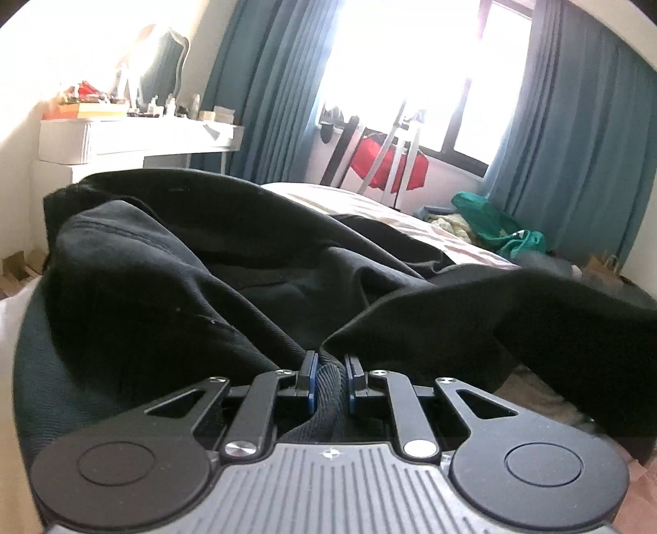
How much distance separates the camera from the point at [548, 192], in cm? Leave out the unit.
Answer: 153.4
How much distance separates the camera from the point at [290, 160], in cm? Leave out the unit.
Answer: 180.6
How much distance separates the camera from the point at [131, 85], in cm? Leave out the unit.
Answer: 100.8
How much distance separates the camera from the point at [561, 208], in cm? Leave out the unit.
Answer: 154.3
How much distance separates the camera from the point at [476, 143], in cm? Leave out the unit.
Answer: 175.0
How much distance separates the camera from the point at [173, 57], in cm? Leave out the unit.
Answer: 120.2
